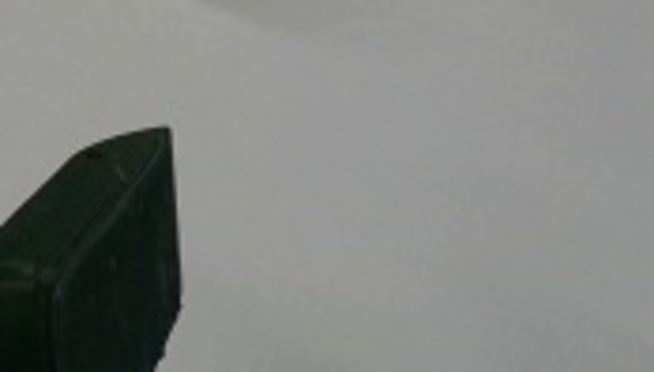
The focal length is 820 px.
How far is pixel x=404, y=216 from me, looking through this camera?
About 0.215 m.
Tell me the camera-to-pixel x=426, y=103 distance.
It's about 0.246 m away.
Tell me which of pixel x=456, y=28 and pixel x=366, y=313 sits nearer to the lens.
Pixel x=366, y=313 is nearer.
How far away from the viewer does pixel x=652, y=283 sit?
That's 0.194 m.
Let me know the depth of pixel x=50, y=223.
0.075 m or so.
